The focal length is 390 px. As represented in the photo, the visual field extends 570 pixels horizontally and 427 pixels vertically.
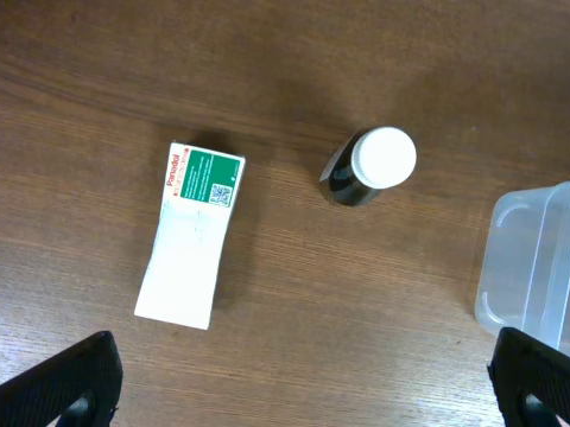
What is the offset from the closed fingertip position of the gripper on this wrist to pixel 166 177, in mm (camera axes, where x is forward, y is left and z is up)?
(171, 85, 58)

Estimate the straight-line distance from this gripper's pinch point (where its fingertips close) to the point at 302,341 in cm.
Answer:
21.5

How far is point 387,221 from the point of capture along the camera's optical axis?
30.0 cm

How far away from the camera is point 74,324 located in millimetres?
294

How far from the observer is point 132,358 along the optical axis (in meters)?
0.30

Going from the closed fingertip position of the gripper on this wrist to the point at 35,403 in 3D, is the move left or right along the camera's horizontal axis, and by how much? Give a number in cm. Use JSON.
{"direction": "left", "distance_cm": 4.9}

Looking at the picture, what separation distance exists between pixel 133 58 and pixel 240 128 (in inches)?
3.70

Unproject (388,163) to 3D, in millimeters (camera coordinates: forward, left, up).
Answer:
(187, -51, 25)

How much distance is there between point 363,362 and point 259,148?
186 millimetres

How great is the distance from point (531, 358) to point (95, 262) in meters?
0.29

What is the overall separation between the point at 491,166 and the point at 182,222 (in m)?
0.24

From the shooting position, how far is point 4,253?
29.2 cm

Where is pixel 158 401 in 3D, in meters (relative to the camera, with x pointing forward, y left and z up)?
(0.296, 0.095, -0.142)

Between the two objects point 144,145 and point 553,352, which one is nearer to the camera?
point 553,352

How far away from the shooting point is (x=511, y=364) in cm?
8.4

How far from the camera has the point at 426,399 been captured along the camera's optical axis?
30.3 cm

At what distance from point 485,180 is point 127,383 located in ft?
1.05

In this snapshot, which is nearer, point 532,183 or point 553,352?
point 553,352

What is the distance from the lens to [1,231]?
0.958 ft

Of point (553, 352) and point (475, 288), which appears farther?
point (475, 288)

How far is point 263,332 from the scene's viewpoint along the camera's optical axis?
29.8 centimetres

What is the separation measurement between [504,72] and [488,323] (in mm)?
206

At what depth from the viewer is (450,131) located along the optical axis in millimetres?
302

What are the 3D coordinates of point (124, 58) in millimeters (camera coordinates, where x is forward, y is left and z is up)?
(294, 119, 115)

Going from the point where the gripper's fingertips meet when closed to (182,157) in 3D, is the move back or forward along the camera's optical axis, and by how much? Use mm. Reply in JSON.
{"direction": "forward", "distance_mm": 171}
